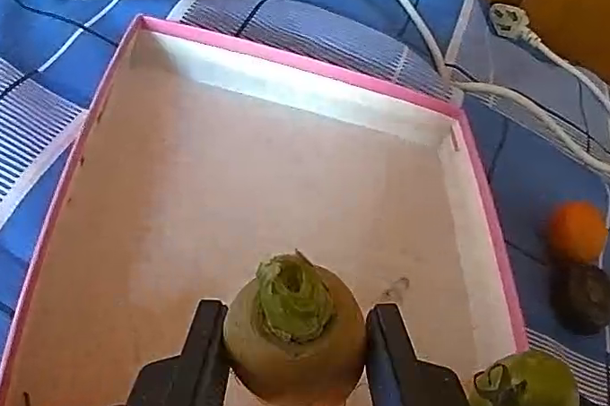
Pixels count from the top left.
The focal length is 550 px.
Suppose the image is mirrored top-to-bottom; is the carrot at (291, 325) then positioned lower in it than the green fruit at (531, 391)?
Yes.
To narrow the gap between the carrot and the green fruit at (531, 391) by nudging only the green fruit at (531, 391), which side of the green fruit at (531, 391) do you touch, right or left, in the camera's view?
Right.
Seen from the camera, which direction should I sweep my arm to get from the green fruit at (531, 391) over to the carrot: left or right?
Left.
